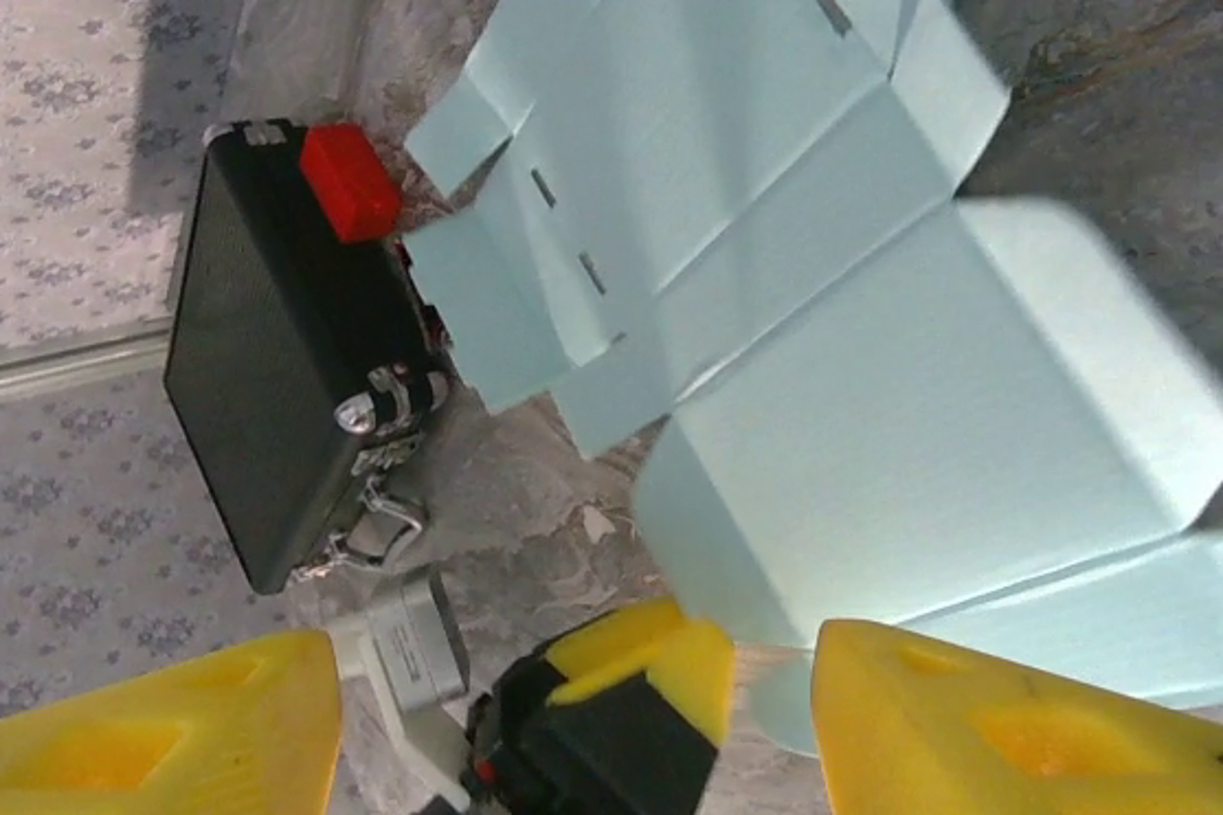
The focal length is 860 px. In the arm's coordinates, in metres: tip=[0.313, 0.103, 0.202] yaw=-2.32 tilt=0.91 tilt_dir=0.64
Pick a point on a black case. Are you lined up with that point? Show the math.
Black case: at (288, 317)
Where the gripper would land, going straight down: (1178, 333)
Gap right in the image: about -0.371 m
Gap up in the image: about -0.057 m
Image right, in the arm's axes = (cos(yaw), sin(yaw)) = (cos(-2.32), sin(-2.32)) = (-0.681, -0.732)
Image up, in the arm's axes = (-sin(yaw), cos(yaw)) = (0.732, -0.681)
Move = gap right * image right + gap up * image up = -0.371 * (-0.681, -0.732) + (-0.057) * (0.732, -0.681) = (0.211, 0.310) m
Goal = tip + move = (0.313, 0.103) + (0.211, 0.310) = (0.524, 0.413) m
Distance to move = sqrt(0.211^2 + 0.310^2) = 0.375 m
Lined up (within 0.02 m)? 0.375 >= 0.02, so no
